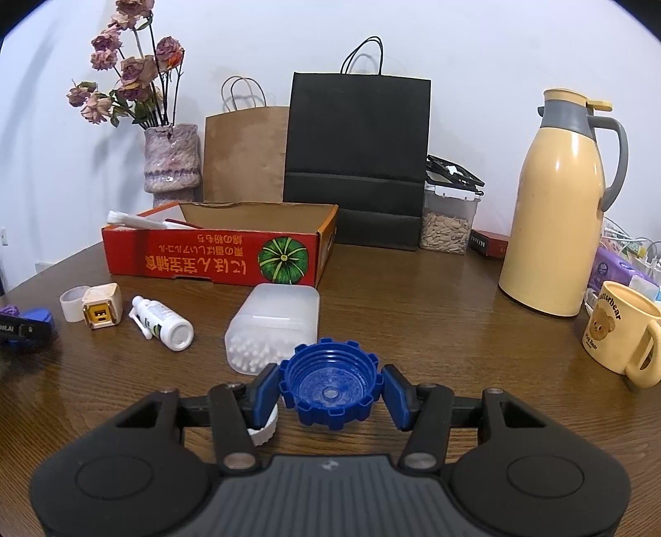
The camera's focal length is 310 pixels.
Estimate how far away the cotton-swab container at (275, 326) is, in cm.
22.3
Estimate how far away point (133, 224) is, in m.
0.30
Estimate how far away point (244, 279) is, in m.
0.36
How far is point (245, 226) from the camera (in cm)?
55.6
